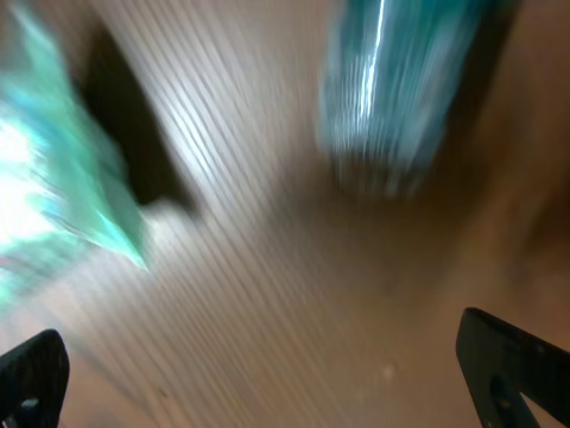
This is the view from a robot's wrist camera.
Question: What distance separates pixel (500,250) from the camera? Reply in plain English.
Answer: About 0.123 m.

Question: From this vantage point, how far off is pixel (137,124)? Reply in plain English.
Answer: 0.133 m.

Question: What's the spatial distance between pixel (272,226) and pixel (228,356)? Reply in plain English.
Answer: Roughly 0.068 m in a straight line.

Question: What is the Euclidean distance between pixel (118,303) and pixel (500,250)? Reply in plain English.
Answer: Roughly 0.153 m in a straight line.

